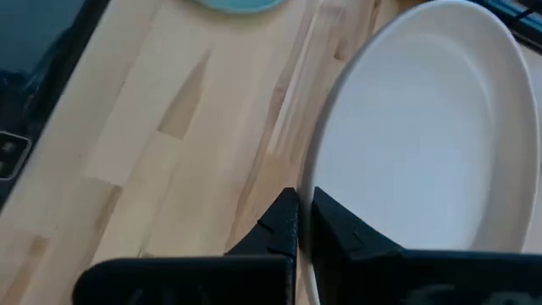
Guess how far the spot at <340, 51> is from the lens.
15 inches.
Tell me if the spot at <157, 26> is nearer to the camera than 8 inches. (yes/no)
No.
Can you tell if the spot at <382, 115> is closer to the camera than the spot at <78, 108>? (yes/no)
Yes.
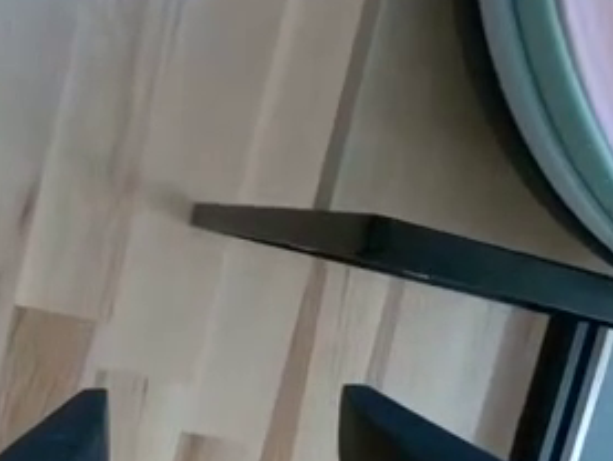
Guess how far the spot at <383, 125> is from the lens.
8 inches.
Tell me if the spot at <91, 431> is nearer to the camera than 8 inches. (yes/no)
Yes.
Can you tell if the spot at <335, 349> is closer to the camera than the spot at <547, 207>? (yes/no)
No.
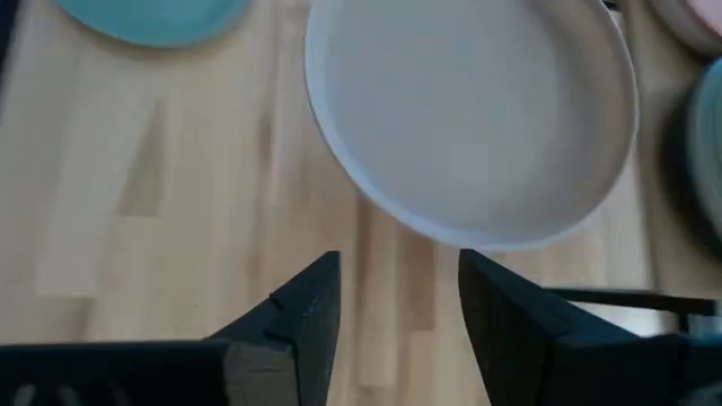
Guess how far the spot at <639, 328> is from the lens.
17 inches.
Tell me if the spot at <392, 346> is nearer to the camera than 21 inches. (yes/no)
Yes.
Can you tell if the spot at <152, 224> is closer to the camera than the spot at <524, 158>? (yes/no)
No.
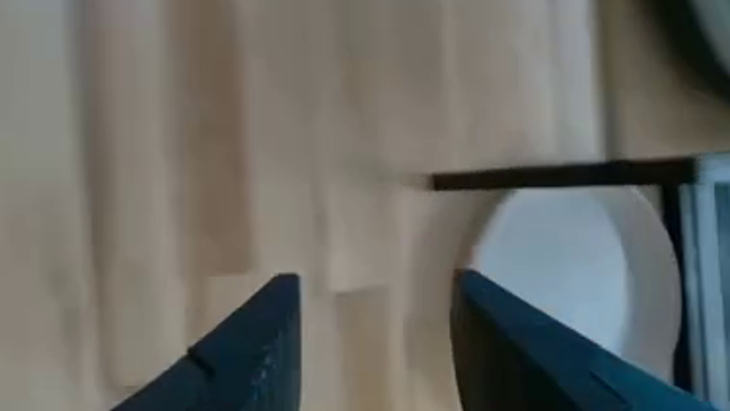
Guess how far the spot at <462, 228> is from the lens.
16 inches.
Tell me if the spot at <316, 158> is nearer to the camera than 20 inches. (yes/no)
Yes.
Can you tell if the spot at <468, 357> is closer to the camera than the spot at <423, 135>? (yes/no)
Yes.
